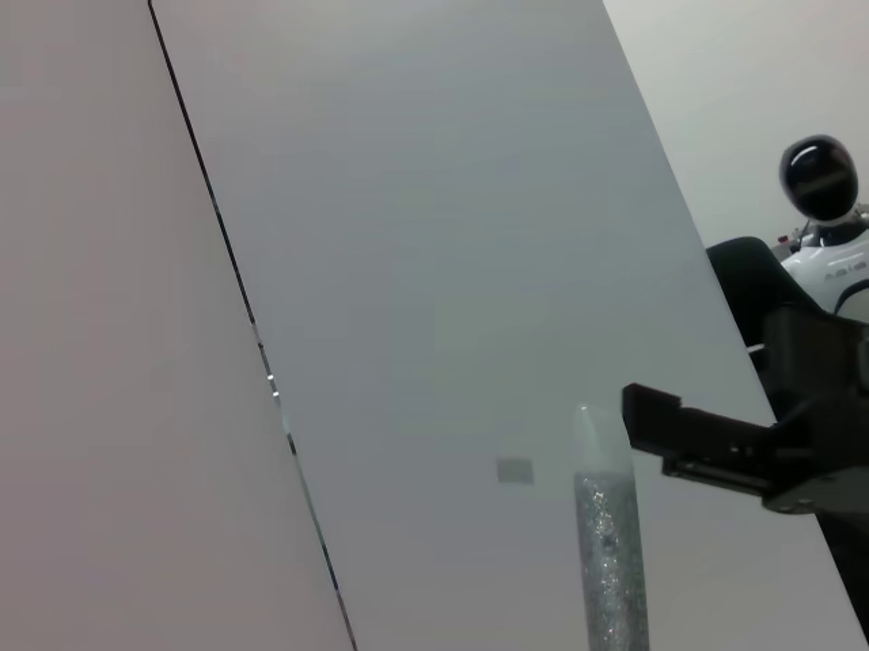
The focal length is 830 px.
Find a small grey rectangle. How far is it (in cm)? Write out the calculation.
Position in the image: (513, 471)
Edge pixels: (497, 471), (532, 471)
Apparent size = 532 - 497 = 35 px
Real size: about 2.9 cm
Distance from the camera = focal length * real size / apparent size = 830 * 2.9 / 35 = 68.8 cm
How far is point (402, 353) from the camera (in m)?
0.722
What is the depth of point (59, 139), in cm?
65.8
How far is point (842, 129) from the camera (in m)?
2.287
